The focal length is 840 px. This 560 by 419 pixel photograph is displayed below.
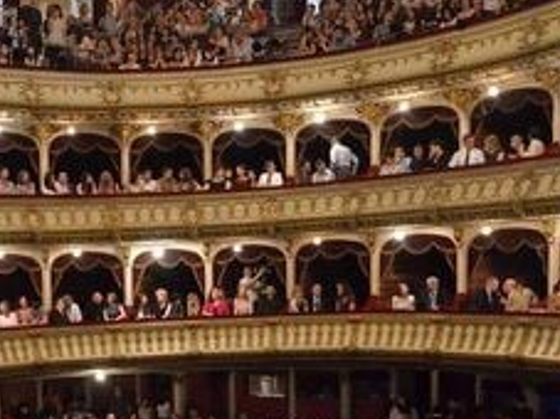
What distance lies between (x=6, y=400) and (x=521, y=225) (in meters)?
13.1

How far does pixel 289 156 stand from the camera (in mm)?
21332

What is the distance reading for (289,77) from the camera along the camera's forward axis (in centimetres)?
2095

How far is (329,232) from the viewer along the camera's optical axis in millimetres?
19920

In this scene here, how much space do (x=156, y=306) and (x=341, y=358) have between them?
16.1 feet

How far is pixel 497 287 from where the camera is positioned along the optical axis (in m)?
17.5

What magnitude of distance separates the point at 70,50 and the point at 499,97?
406 inches

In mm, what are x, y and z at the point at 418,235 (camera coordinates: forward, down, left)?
(19584, 616, -3025)

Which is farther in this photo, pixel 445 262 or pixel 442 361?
pixel 445 262

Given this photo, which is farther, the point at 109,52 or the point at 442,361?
the point at 109,52

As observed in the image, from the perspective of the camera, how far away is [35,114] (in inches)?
786

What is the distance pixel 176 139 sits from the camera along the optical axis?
2219cm

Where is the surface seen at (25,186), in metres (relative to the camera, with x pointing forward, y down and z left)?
(19.75, -0.58, 6.17)

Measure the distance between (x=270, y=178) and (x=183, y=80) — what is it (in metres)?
3.37

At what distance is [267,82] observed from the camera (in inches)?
831

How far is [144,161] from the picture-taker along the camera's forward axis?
22.5 metres

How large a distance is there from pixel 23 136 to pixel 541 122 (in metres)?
12.1

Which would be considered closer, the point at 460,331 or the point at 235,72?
the point at 460,331

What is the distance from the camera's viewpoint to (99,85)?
2068 cm

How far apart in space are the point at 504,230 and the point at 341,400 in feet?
20.2

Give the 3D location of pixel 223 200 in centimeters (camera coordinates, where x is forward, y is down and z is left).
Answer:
(2017, -20, 141)
